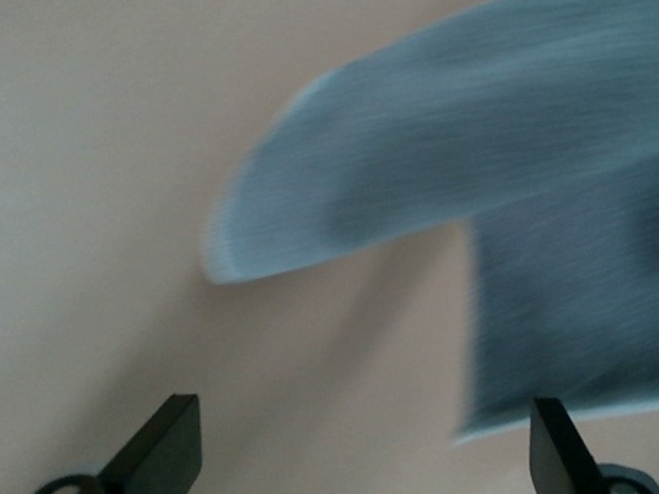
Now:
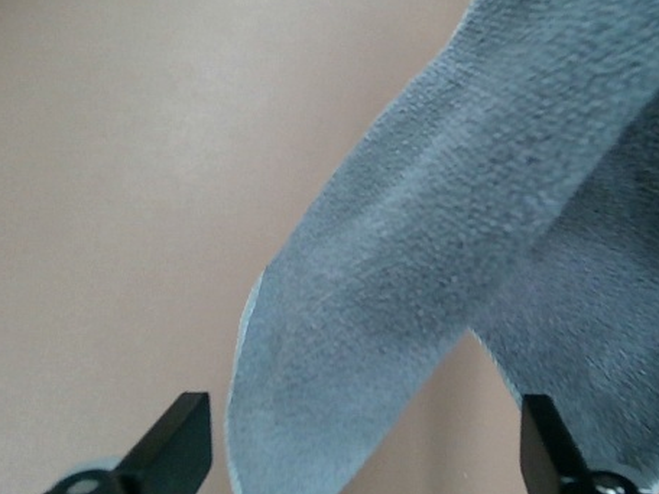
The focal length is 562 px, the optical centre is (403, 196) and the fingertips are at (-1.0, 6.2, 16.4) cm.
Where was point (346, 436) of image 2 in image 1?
[320, 232]
